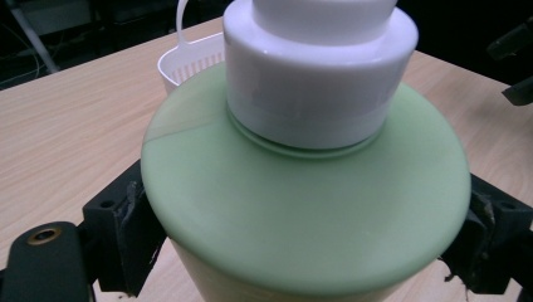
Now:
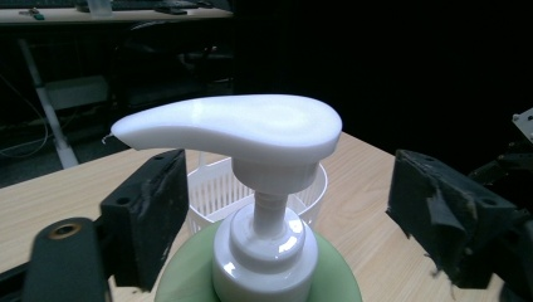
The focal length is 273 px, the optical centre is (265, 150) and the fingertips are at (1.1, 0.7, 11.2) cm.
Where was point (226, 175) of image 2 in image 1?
[213, 56]
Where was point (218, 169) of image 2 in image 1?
[203, 48]
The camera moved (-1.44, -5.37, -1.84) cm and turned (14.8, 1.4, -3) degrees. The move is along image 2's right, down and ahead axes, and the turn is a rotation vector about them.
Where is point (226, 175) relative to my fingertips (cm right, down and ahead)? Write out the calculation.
Match in image 1: (213, 56)
Lens distortion: small
Without the rotation = (213, 56) rotated by (-14.8, -1.4, 3) degrees = (212, 127)
Disparity in y = 127 - 175 = -48 px
Pixels from centre = 127 - 150 = -23 px
Depth = (focal length * move down - pixels from centre * move ahead) / disparity = (273 * (-5.37) - (-23) * (-1.84)) / (-48) = (-1466.01 - 42.32) / (-48) = -1508.33 / (-48) = 31.4 cm
Right of the camera = (x - centre x) * depth / focal length = (226 - 265) * 31.4 / 273 = -4.5 cm
Down from the camera = (y - centre y) * depth / focal length = (175 - 150) * 31.4 / 273 = 2.9 cm
From the fingertips = (right, down, depth) - fingertips = (-4.5, 2.9, 31.4) - (1.1, 0.7, 11.2) = (-5.6, 2.2, 20.2) cm
Would the fingertips close on that exact spot? no
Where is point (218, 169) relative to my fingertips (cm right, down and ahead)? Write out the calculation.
Match in image 1: (203, 48)
Lens distortion: small
Without the rotation = (203, 48) rotated by (-14.8, -1.4, 3) degrees = (203, 119)
Disparity in y = 119 - 169 = -50 px
Pixels from centre = 119 - 150 = -31 px
Depth = (focal length * move down - pixels from centre * move ahead) / disparity = (273 * (-5.37) - (-31) * (-1.84)) / (-50) = (-1466.01 - 57.04) / (-50) = -1523.05 / (-50) = 30.5 cm
Right of the camera = (x - centre x) * depth / focal length = (218 - 265) * 30.5 / 273 = -5.3 cm
Down from the camera = (y - centre y) * depth / focal length = (169 - 150) * 30.5 / 273 = 2.1 cm
From the fingertips = (right, down, depth) - fingertips = (-5.3, 2.1, 30.5) - (1.1, 0.7, 11.2) = (-6.4, 1.4, 19.3) cm
Would the fingertips close on that exact spot? no
